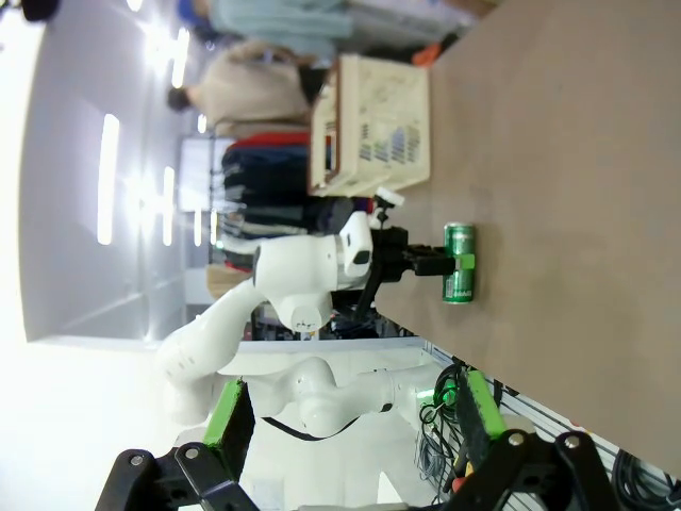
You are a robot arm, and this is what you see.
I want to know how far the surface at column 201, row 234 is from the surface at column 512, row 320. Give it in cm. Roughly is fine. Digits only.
385

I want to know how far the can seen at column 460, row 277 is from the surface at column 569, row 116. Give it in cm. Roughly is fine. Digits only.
31

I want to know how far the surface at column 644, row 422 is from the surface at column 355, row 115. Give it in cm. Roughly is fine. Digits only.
68

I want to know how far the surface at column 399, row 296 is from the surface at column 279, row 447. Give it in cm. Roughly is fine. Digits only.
107

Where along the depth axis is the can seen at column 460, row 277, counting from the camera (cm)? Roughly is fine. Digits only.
61

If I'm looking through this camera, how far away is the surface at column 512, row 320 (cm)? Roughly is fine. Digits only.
52

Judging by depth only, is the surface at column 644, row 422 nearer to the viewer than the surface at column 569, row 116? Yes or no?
Yes.

